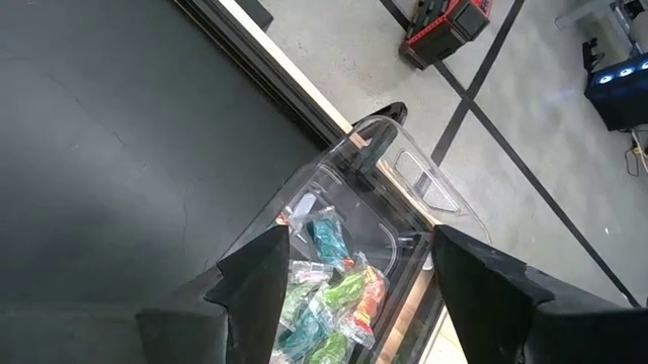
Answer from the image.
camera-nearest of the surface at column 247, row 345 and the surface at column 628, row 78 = surface at column 247, row 345
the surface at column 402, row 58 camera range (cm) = 161.7
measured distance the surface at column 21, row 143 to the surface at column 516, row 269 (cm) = 29.2
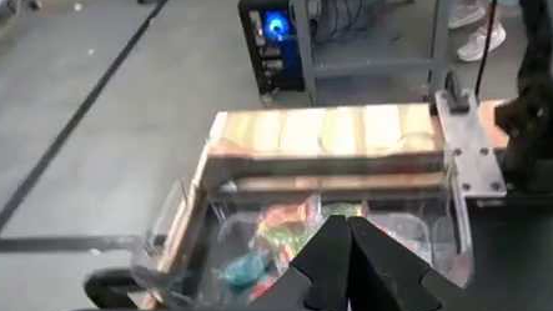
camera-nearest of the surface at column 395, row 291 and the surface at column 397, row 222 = surface at column 395, row 291
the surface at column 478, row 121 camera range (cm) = 48.7
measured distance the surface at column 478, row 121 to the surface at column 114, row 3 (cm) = 371.8
